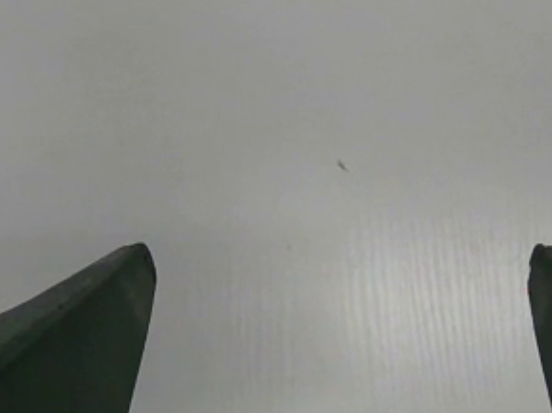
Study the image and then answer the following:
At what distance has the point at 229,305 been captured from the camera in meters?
0.379

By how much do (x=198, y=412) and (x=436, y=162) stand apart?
0.569 feet

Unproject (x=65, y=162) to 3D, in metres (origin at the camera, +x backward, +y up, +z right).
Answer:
(-0.386, 0.022, -0.105)

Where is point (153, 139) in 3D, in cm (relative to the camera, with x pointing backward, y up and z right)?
(-38.7, 3.4, -6.2)

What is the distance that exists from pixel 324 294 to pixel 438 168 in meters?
0.088

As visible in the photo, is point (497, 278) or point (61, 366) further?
point (497, 278)

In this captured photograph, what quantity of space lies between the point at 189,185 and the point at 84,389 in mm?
270

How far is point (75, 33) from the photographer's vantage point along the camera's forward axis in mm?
392

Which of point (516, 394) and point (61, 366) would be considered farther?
point (516, 394)

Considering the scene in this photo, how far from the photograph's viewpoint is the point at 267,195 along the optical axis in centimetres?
38.4

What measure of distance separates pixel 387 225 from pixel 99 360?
273 mm

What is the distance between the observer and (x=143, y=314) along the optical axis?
0.150 m

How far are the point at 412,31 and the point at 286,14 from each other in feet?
0.222

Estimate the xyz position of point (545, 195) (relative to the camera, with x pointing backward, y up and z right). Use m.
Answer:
(-0.385, 0.006, 0.143)

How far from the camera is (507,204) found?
0.384 metres

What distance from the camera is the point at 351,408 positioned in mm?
374

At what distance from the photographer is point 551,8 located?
395mm

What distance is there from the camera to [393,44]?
1.286 feet

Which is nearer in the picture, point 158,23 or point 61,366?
point 61,366

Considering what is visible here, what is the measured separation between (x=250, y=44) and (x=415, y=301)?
6.24 inches

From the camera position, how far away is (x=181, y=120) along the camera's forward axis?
15.28 inches
